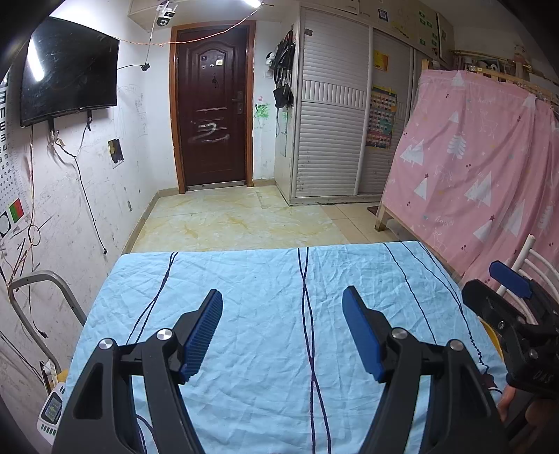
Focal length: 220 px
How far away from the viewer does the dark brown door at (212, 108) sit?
About 2.0 metres.
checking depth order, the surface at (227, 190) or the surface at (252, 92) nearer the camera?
The surface at (252, 92).
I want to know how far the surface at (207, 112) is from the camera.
About 2.0 metres.
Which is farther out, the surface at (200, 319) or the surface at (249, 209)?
The surface at (249, 209).
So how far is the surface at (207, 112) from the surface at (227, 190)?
About 1.0 metres.
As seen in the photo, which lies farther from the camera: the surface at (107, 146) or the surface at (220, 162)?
The surface at (220, 162).
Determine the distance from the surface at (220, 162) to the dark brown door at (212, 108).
About 0.7 metres.
